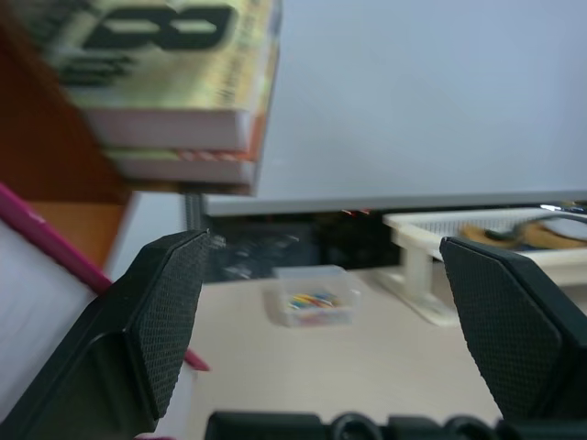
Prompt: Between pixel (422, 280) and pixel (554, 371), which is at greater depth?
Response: pixel (422, 280)

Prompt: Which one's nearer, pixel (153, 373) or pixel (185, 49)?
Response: pixel (153, 373)

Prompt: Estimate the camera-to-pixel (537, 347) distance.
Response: 6.4 cm

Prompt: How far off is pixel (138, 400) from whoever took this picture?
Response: 6.6 cm

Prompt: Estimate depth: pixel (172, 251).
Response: 7.7 cm

